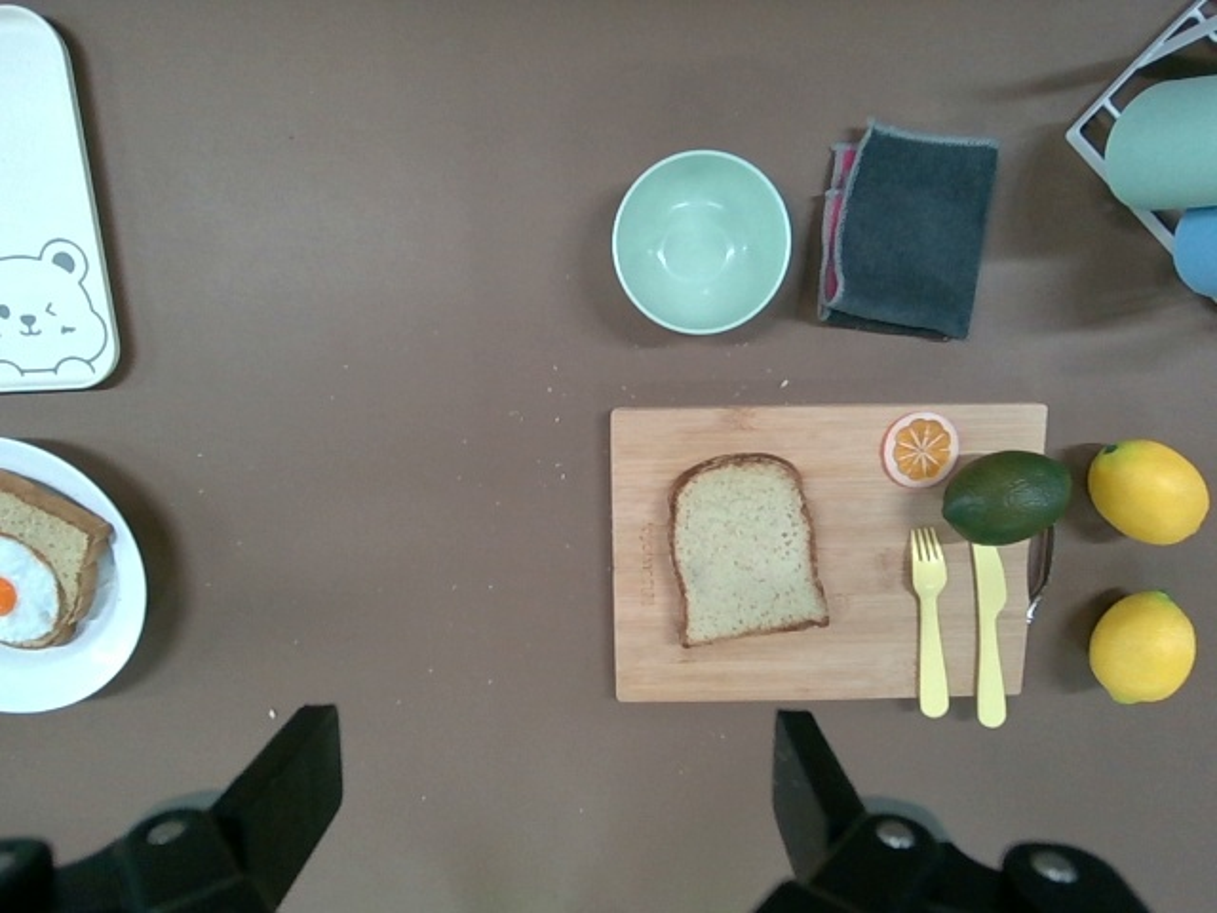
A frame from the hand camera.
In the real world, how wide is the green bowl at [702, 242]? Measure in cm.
I'd estimate 12.0 cm.
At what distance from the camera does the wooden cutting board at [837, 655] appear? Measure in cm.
About 58.7 cm from the camera.
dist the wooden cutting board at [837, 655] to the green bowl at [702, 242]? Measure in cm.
It's about 33.9 cm.
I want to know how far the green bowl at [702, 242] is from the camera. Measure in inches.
20.9 in from the camera.
